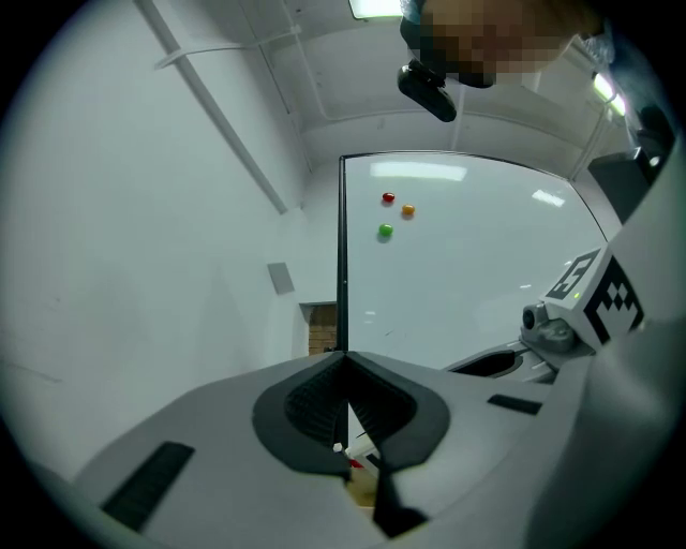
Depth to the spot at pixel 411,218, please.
32.5 centimetres
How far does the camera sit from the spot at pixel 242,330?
71.4 centimetres
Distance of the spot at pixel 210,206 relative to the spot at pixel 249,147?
48.1 centimetres
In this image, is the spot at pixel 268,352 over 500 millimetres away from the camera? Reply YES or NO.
YES
